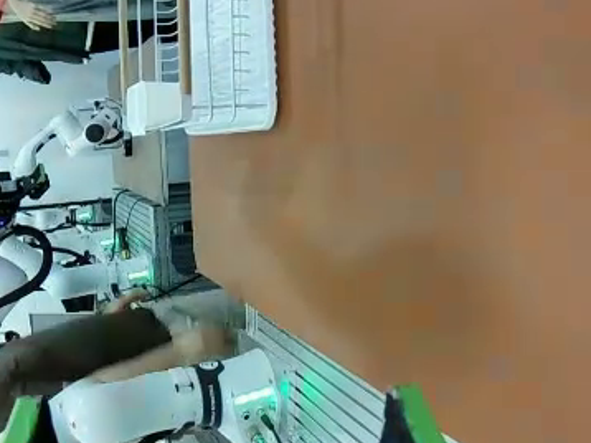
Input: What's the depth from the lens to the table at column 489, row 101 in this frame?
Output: approximately 0.464 m
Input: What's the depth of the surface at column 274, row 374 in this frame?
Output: approximately 1.063 m
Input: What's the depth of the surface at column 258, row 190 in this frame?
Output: approximately 0.929 m
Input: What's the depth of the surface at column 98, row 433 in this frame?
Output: approximately 0.935 m
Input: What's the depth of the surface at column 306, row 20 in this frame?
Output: approximately 0.751 m
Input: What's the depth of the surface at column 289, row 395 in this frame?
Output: approximately 1.026 m
